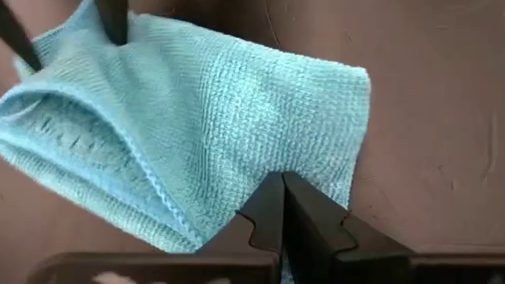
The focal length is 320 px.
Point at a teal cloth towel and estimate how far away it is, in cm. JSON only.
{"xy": [151, 125], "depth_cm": 13.9}
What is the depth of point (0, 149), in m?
0.150
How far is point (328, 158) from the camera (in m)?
0.115
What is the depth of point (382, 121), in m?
0.119
